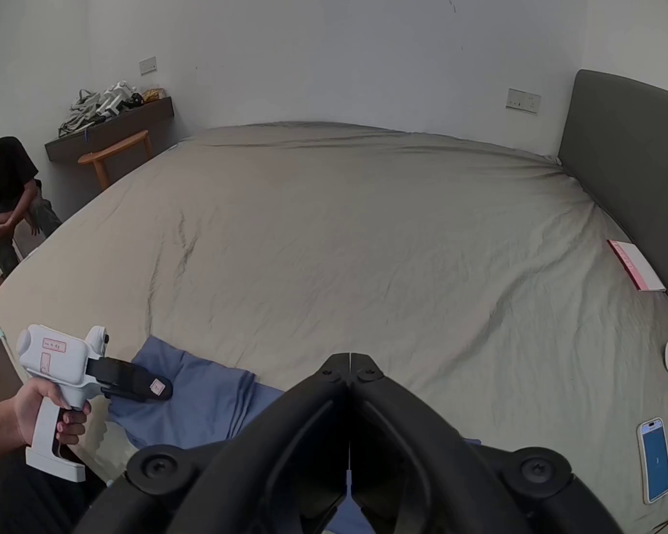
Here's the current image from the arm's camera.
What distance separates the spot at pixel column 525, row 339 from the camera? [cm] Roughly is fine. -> 37 centimeters or so.
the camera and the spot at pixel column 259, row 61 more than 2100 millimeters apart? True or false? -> False.
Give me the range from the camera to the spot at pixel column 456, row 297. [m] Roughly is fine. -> Approximately 0.45 meters.
